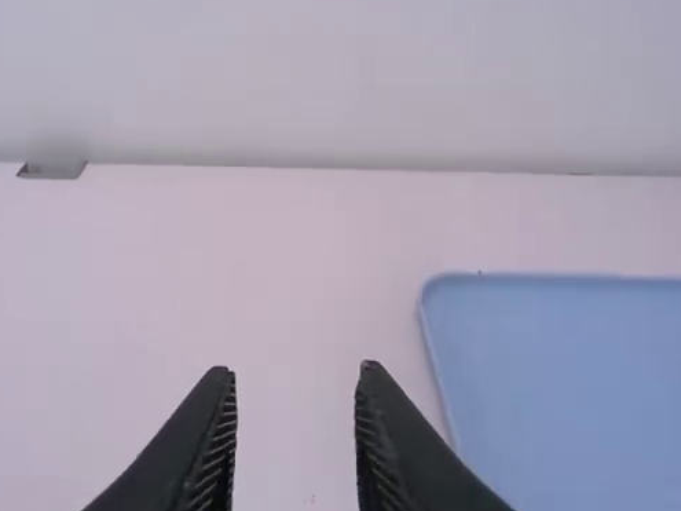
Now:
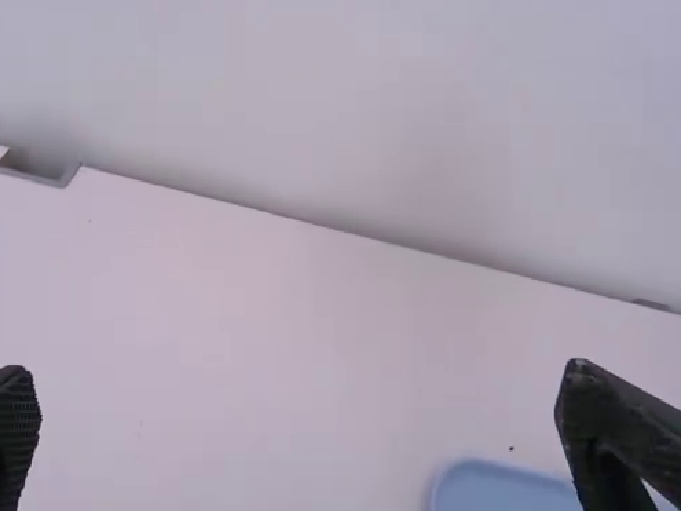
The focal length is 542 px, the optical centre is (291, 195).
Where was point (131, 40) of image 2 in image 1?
[112, 40]
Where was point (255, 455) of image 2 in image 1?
[272, 305]
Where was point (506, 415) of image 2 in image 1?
[472, 251]
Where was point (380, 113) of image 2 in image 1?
[314, 52]
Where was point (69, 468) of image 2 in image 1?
[124, 335]
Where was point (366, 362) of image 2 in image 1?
[350, 238]
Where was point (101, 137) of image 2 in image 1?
[99, 135]
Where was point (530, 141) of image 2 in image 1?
[432, 46]
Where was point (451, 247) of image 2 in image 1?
[404, 161]
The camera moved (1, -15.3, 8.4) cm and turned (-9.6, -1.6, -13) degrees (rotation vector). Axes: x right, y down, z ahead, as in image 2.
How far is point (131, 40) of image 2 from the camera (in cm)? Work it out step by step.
In image 1: (112, 40)
Lens distortion: small
Corrected for the turn = (112, 40) rotated by (9.6, 1.6, 13) degrees = (169, -100)
Parallax in y = -100 - 40 = -140 px
Pixels from centre = -100 - 195 = -295 px
Depth = (focal length * move down - pixels from centre * move ahead) / parallax = (542 * (-15.3) - (-295) * 8.4) / (-140) = (-8292.6 - (-2478)) / (-140) = -5814.6 / (-140) = 41.5 cm
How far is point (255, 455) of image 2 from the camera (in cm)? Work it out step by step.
In image 1: (272, 305)
Lens distortion: small
Corrected for the turn = (272, 305) rotated by (9.6, 1.6, 13) degrees = (274, 208)
Parallax in y = 208 - 455 = -247 px
Pixels from centre = 208 - 195 = 13 px
Depth = (focal length * move down - pixels from centre * move ahead) / parallax = (542 * (-15.3) - 13 * 8.4) / (-247) = (-8292.6 - 109.2) / (-247) = -8401.8 / (-247) = 34.0 cm
